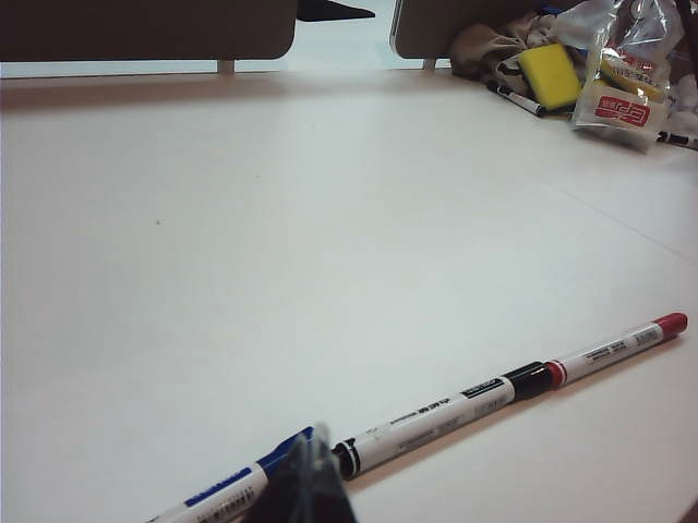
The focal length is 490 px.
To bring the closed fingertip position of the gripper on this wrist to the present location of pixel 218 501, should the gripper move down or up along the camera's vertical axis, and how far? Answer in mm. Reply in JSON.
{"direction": "down", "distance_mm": 59}

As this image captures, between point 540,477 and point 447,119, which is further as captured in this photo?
point 447,119

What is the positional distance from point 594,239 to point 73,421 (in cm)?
44.1

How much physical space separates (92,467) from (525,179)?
501 mm

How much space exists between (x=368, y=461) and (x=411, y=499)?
0.026 meters

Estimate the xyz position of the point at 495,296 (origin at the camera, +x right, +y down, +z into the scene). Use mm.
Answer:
(103, 25, 370)

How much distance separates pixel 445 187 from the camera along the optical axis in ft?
1.682

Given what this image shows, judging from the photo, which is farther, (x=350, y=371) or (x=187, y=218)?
(x=187, y=218)

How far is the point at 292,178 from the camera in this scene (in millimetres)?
475

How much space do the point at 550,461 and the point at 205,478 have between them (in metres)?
0.171

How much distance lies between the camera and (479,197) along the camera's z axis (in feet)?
1.667

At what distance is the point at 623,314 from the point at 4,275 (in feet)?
1.395

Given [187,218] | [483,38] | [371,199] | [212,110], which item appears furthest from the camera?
[483,38]

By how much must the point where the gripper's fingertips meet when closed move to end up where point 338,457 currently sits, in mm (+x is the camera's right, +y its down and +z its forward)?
(0, 51, 132)

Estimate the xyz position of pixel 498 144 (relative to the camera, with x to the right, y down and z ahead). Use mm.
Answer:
(184, -155, 649)

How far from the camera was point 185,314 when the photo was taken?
302 mm

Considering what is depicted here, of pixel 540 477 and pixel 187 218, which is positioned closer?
pixel 540 477

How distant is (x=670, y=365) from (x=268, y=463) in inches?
10.92

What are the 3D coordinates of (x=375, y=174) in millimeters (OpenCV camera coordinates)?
(18, -91, 513)

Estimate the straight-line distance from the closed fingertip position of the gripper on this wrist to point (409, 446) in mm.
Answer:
162

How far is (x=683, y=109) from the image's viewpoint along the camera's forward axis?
805 millimetres

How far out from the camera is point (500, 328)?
0.340 meters

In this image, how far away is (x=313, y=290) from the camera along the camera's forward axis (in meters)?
0.341

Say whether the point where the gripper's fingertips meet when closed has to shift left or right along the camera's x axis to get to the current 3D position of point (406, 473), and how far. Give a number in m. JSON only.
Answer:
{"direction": "right", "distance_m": 0.032}

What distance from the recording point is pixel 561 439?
0.886 ft

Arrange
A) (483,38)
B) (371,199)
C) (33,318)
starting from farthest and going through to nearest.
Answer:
(483,38), (371,199), (33,318)

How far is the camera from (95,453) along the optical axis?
0.728ft
